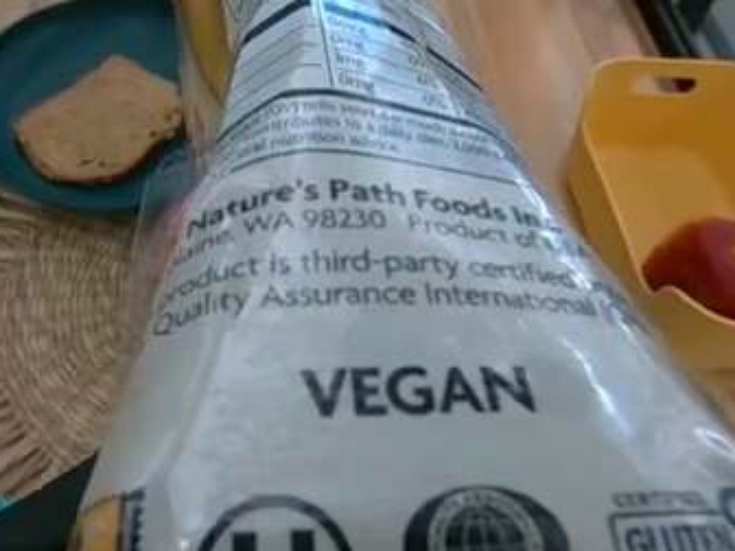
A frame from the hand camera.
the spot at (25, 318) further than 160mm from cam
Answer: yep
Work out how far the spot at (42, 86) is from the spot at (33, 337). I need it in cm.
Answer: Looks like 18.2cm.
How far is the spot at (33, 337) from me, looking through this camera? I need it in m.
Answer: Close to 0.379m.
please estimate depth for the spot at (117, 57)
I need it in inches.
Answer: Looks like 18.7in.
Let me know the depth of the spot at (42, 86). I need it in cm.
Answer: Approximately 45.7cm.
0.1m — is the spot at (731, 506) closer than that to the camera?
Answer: yep
